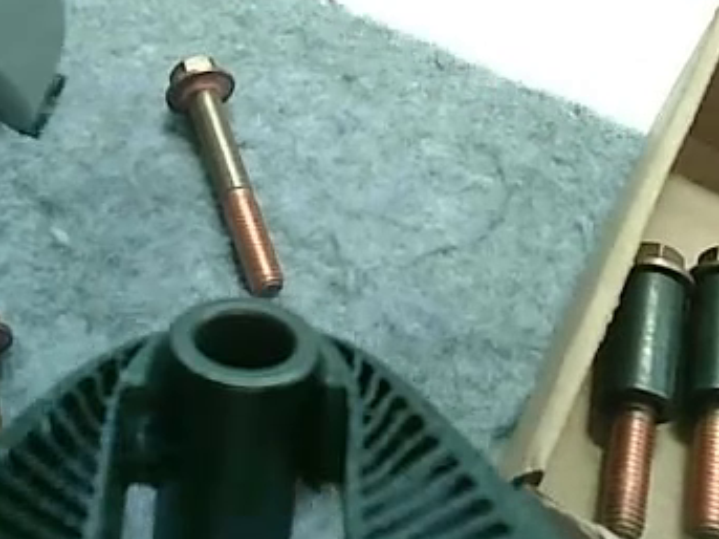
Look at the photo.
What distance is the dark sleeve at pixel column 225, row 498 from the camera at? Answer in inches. 4.5
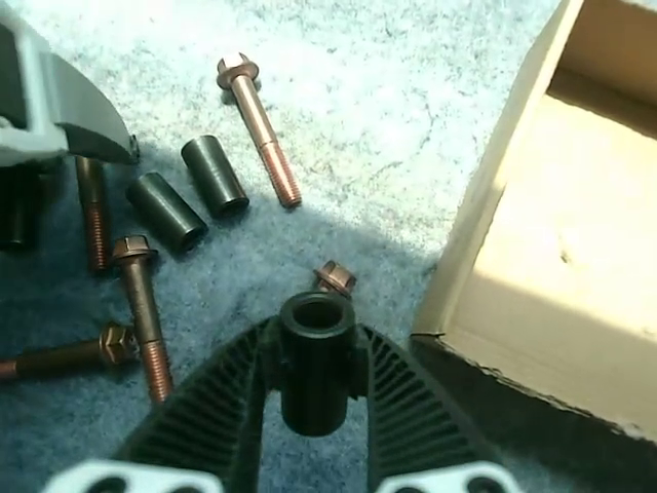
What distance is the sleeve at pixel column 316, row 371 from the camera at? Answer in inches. 4.3
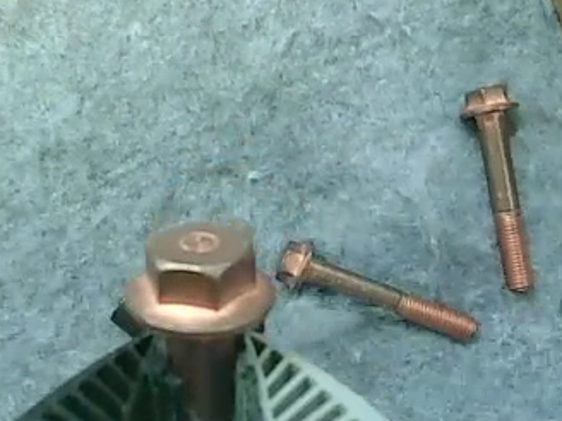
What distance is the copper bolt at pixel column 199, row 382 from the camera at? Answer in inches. 4.6
